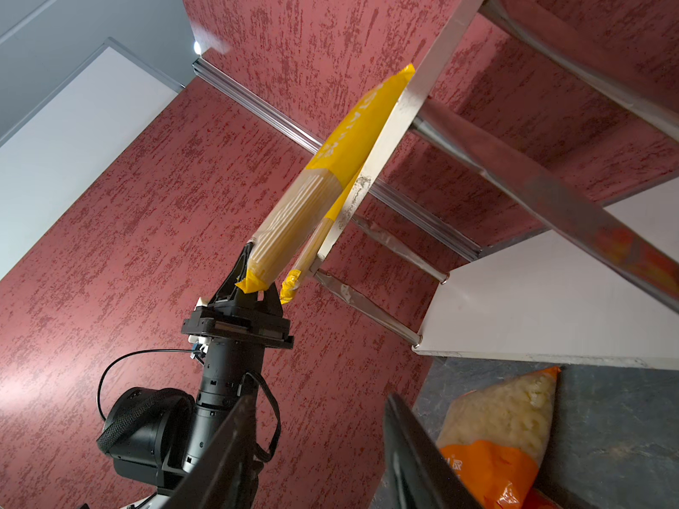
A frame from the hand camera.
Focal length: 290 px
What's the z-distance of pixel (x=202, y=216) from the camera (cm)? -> It's roughly 71.9 centimeters from the lens.
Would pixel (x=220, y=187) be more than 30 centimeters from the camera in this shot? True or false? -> true
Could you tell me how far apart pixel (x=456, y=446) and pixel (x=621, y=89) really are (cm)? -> 39.8 centimeters or so.
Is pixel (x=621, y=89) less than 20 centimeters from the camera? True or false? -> false
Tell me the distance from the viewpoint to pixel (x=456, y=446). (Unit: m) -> That's 0.389 meters.
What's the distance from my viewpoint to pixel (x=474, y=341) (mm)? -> 479 millimeters or so.
